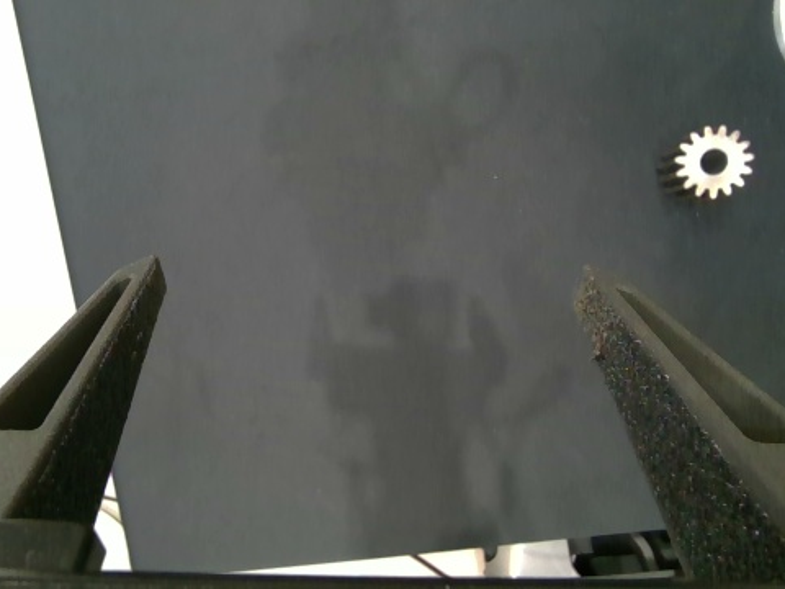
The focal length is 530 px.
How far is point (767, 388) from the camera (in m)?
0.337
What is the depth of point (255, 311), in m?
0.382
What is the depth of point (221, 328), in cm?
38.7
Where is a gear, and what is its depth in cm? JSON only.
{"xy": [708, 169], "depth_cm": 32.1}
